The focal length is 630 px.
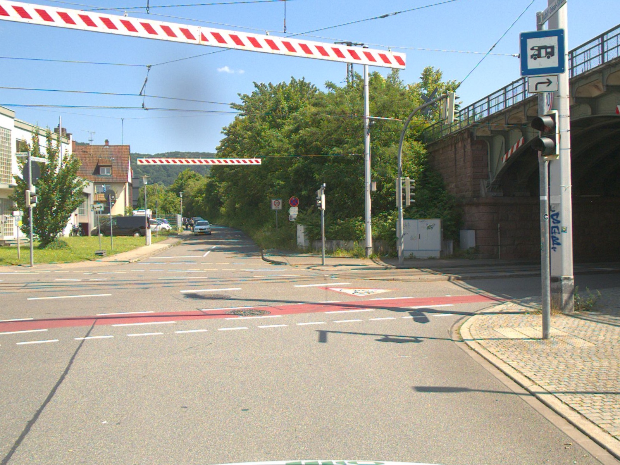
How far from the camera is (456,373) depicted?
7145 mm

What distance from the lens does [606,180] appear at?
106 feet

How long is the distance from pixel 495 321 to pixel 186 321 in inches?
206

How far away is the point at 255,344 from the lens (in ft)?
28.0

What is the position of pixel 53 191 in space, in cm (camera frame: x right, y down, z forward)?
(-1286, -196, 3123)

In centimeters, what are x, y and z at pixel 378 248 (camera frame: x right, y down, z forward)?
(332, 73, 3054)

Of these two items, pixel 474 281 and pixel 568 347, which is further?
pixel 474 281

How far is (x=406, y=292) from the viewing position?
599 inches

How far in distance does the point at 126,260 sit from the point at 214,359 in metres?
22.5

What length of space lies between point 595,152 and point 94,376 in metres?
27.2

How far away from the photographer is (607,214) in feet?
103

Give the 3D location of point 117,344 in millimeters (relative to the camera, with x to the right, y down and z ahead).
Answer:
(-2579, 1431, 8377)

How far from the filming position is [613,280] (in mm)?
18189

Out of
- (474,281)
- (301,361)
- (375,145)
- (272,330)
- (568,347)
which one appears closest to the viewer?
(301,361)

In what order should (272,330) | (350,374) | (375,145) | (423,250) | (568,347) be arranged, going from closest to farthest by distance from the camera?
(350,374)
(568,347)
(272,330)
(423,250)
(375,145)

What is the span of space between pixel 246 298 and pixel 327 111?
732 inches

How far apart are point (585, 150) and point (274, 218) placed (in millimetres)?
23211

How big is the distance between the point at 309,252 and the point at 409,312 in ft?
64.8

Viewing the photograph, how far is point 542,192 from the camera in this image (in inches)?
1191

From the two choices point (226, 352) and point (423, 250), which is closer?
point (226, 352)

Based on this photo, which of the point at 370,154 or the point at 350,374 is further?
the point at 370,154

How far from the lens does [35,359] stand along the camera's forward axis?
742 centimetres

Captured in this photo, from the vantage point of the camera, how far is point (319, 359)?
305 inches
